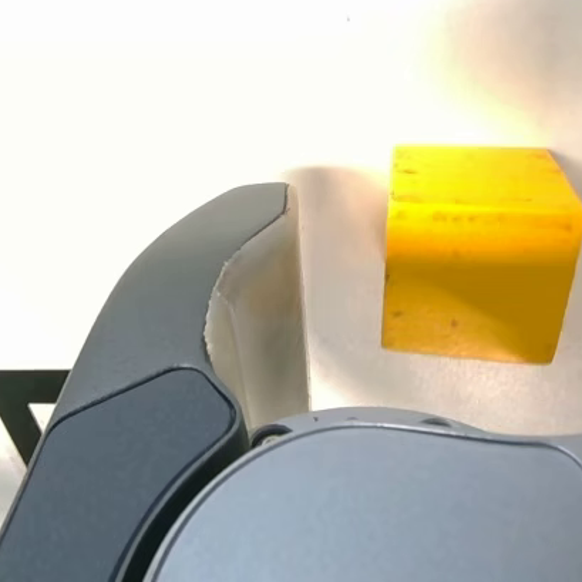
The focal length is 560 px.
(1) Is the yellow cube more than 0.8 inches wide, edge to edge?
Solution: Yes
(2) What distance separates the yellow cube from the camera? Answer in a sentence.
Solution: The camera is separated from the yellow cube by 4.7 inches.
